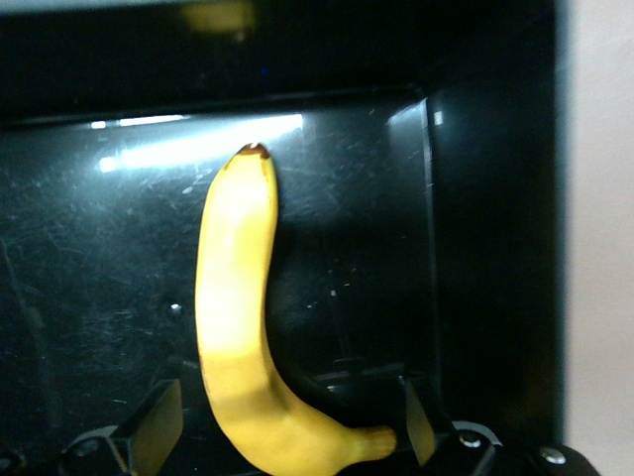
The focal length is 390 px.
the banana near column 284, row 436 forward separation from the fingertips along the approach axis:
3 cm.
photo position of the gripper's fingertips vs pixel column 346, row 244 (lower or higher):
Lower.
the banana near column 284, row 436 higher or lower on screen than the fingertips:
Lower.
